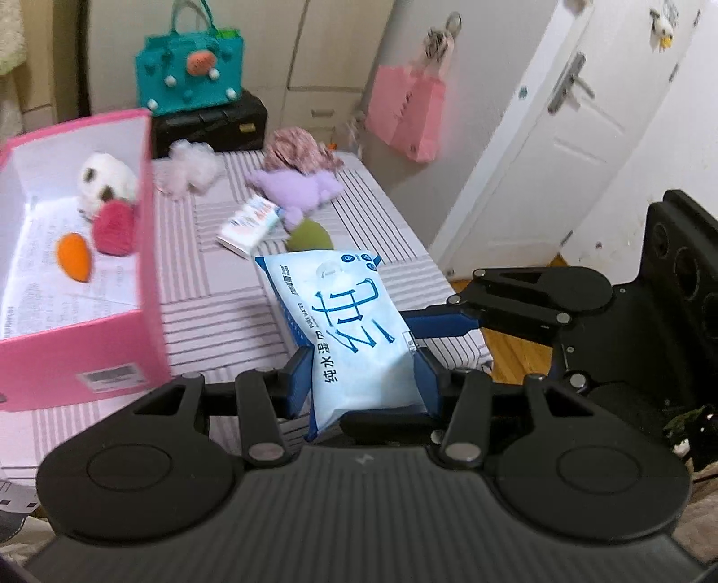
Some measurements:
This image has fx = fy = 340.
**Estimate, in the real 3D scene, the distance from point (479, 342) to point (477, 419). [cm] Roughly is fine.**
31 centimeters

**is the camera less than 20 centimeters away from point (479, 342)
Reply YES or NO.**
NO

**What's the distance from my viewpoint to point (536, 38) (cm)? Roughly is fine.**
59 centimeters

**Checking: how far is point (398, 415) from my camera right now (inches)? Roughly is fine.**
5 inches

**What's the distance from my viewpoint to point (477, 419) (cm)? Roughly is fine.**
7 centimeters

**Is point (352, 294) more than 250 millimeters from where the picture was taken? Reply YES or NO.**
NO

